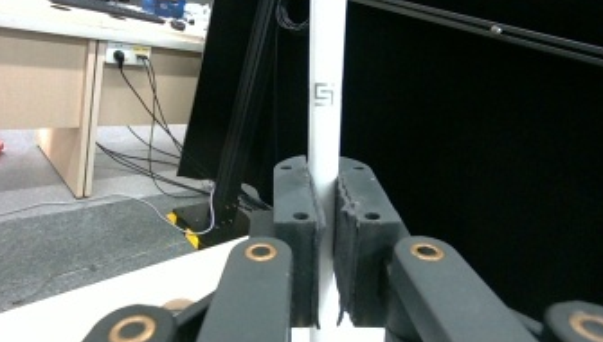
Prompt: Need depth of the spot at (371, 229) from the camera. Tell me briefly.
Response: Roughly 8 cm.

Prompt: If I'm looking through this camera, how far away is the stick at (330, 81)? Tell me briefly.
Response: Looks like 9 cm.

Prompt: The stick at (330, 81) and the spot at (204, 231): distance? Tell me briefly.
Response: About 160 cm.

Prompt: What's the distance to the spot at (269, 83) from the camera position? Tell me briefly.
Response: About 146 cm.

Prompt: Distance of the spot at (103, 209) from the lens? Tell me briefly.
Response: Roughly 161 cm.

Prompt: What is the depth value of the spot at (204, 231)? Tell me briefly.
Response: Depth: 161 cm.

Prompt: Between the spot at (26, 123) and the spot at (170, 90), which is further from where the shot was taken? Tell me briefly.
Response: The spot at (170, 90), it's more distant.

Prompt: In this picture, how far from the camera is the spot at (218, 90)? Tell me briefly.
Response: It's 148 cm away.

